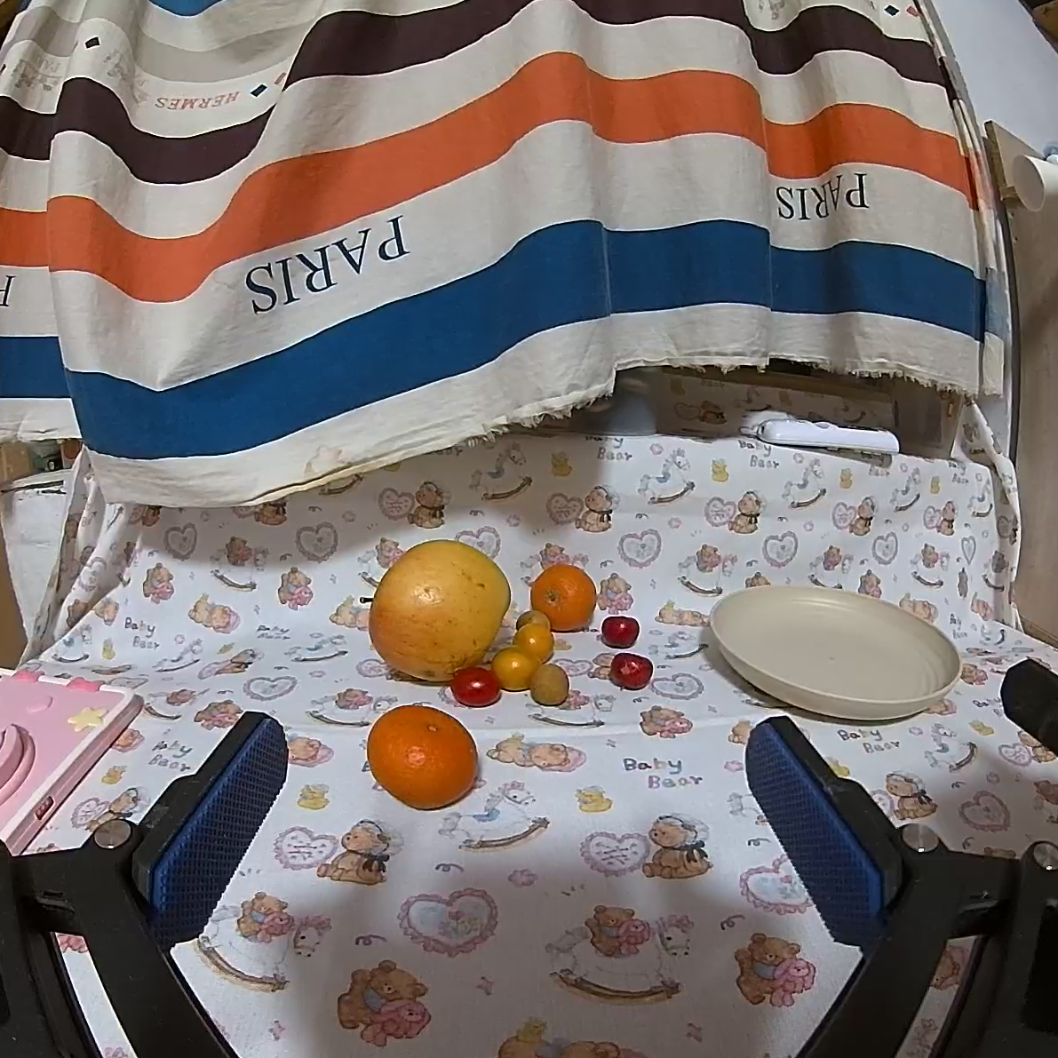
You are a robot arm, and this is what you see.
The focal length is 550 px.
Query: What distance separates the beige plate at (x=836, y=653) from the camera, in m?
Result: 0.349 m
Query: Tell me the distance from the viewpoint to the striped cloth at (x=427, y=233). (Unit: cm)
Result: 32.3 cm
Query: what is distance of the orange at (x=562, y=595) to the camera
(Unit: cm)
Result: 40.0 cm
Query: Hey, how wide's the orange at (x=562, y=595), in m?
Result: 0.049 m
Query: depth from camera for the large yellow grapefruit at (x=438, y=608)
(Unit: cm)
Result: 30.3 cm
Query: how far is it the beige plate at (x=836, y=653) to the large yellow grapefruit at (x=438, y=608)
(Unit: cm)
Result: 28.8 cm
